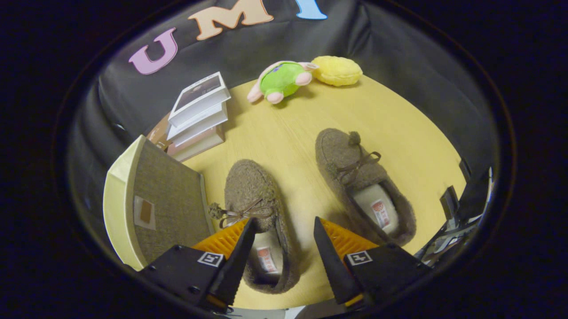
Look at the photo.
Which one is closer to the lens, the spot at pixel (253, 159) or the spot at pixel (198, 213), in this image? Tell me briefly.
The spot at pixel (198, 213), I think.
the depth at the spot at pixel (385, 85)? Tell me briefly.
About 696 mm.
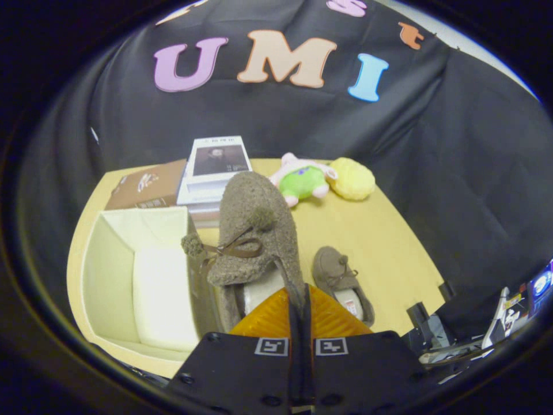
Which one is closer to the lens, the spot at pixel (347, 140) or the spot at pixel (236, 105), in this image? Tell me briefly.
The spot at pixel (236, 105), I think.
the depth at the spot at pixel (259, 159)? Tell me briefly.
About 787 mm.
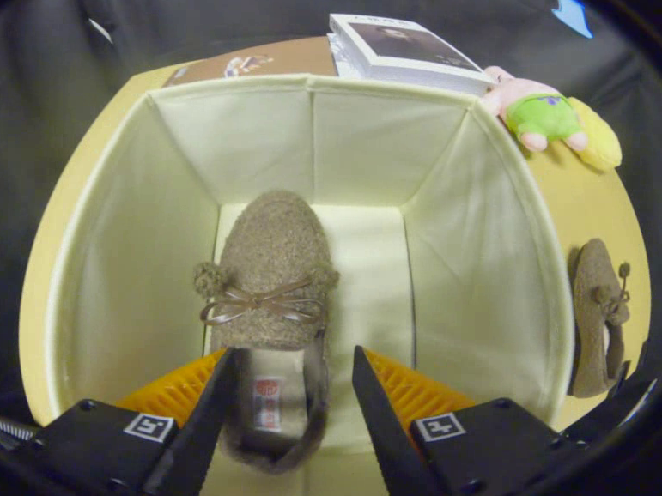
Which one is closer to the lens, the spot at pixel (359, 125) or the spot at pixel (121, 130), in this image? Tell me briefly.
The spot at pixel (121, 130), I think.
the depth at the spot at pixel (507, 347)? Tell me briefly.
About 112 mm.
